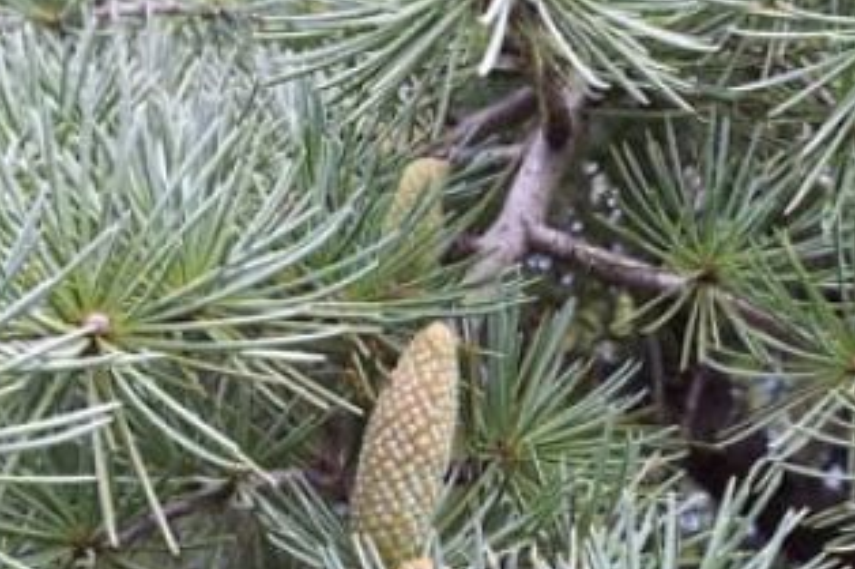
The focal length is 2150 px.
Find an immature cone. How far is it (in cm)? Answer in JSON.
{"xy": [407, 450], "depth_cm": 37.3}
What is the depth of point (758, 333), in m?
0.452
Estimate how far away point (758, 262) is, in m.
0.451
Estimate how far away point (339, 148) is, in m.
0.409
